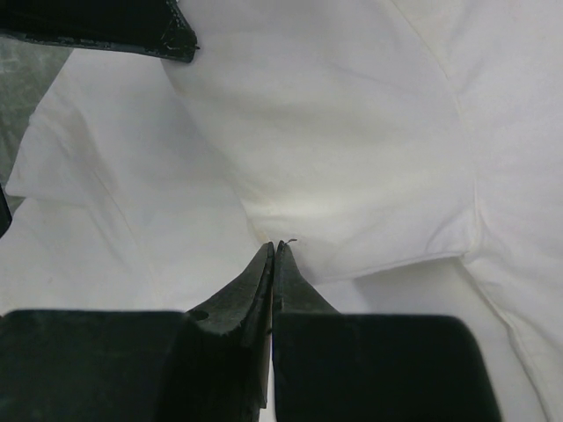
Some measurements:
What's the camera depth reading for the spot at pixel (98, 250)?
Options: 53.2 centimetres | 27.3 centimetres | 103.7 centimetres
27.3 centimetres
What's the camera depth reading for the spot at pixel (129, 181)?
Options: 13.7 centimetres | 26.1 centimetres | 7.2 centimetres
26.1 centimetres
What's the camera depth reading for the spot at pixel (62, 95)?
Options: 27.6 centimetres | 56.4 centimetres
27.6 centimetres
What's the camera depth reading for the spot at pixel (303, 296)?
Options: 18.2 centimetres | 4.3 centimetres | 8.8 centimetres | 37.6 centimetres
8.8 centimetres
What's the camera depth reading for the spot at pixel (448, 208)?
Options: 5.1 centimetres | 9.5 centimetres | 17.7 centimetres
17.7 centimetres
